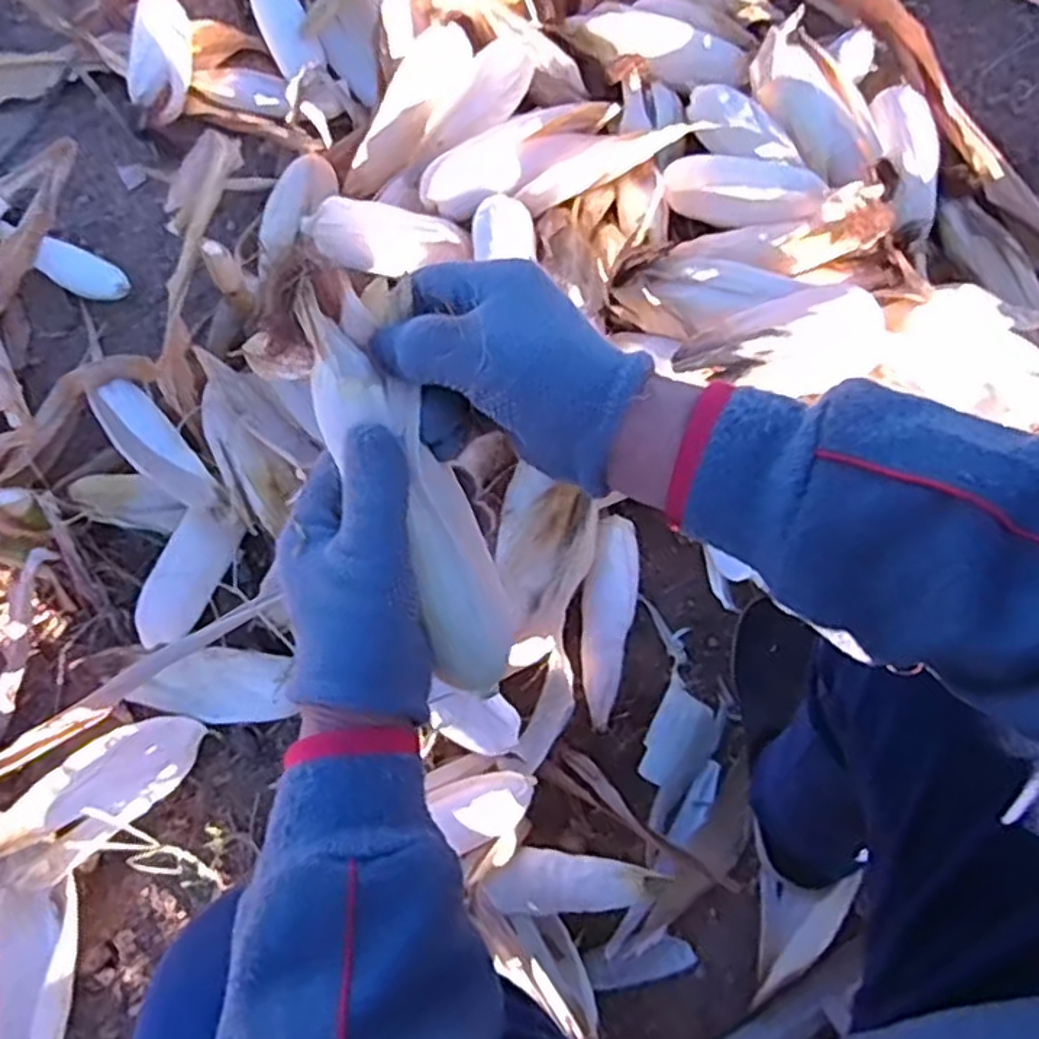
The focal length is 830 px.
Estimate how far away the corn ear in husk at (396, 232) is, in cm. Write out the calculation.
Edges: (305, 221), (470, 258)
Physical size ≈ 16.7 cm
Apparent size = √((470 - 305)² + (258 - 221)²) = 169 px
Distance from the camera = focal length · physical size / apparent size = 830 · 16.7 / 169 = 82.0 cm
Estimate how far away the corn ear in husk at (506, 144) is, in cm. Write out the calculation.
Edges: (428, 212), (611, 103)
Physical size ≈ 21.2 cm
Apparent size = √((611 - 428)² + (212 - 103)²) = 213 px
Distance from the camera = focal length · physical size / apparent size = 830 · 21.2 / 213 = 82.6 cm
